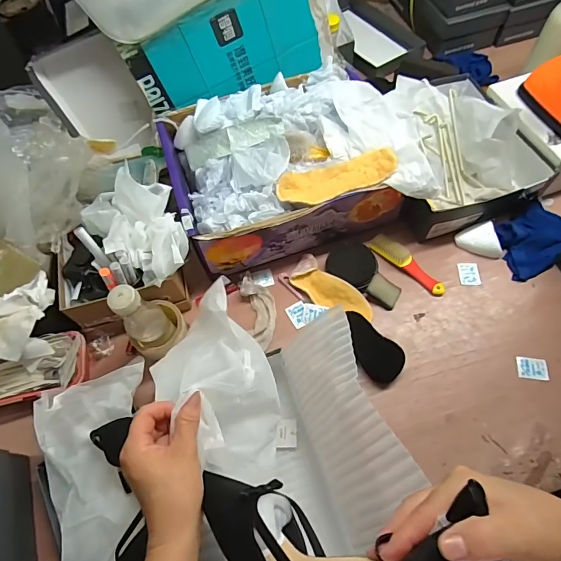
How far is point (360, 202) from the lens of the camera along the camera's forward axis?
69.7 centimetres

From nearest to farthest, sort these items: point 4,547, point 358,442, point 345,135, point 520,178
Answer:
1. point 358,442
2. point 4,547
3. point 345,135
4. point 520,178

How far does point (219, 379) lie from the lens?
1.374 ft

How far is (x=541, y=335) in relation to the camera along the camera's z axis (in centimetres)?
67.8

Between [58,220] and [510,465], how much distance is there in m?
0.810

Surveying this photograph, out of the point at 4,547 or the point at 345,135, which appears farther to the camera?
the point at 345,135

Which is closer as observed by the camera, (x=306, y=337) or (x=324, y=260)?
(x=306, y=337)

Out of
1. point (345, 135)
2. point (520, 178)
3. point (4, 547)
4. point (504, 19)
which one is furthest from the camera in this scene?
point (504, 19)

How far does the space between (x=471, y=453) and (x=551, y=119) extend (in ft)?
1.965

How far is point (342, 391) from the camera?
18.25 inches

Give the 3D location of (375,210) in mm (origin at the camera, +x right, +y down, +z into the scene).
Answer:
(172, -127, 731)

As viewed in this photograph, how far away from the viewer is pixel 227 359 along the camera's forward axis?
463 mm

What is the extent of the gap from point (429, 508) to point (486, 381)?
1.398ft

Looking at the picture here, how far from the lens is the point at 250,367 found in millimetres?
463

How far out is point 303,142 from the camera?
706mm

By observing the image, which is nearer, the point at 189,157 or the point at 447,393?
the point at 447,393

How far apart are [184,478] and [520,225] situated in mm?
719

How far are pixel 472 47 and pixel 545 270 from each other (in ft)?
2.077

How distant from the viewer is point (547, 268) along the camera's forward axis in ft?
2.368

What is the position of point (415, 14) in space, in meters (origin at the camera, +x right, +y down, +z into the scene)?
(0.332, -0.655, 0.995)

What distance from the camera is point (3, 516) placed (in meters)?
0.536

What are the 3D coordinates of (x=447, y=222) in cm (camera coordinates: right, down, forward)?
(29.7, -10.3, 71.9)

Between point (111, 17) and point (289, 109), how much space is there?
31.3 cm
